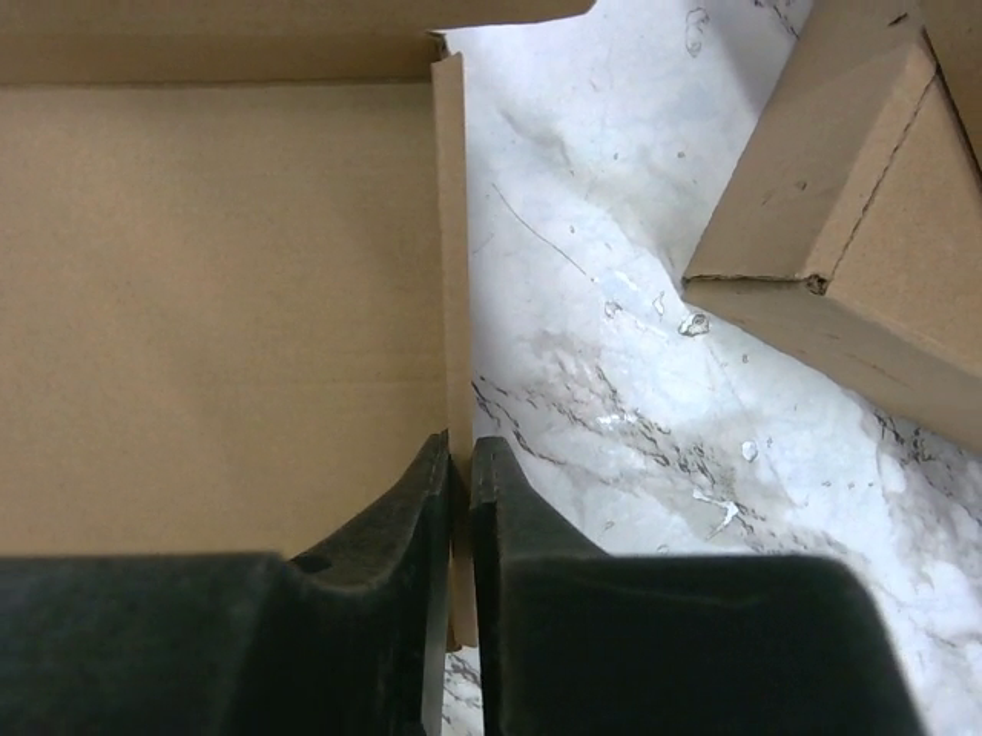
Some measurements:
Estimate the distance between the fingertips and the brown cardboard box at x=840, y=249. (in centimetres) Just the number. 9.0
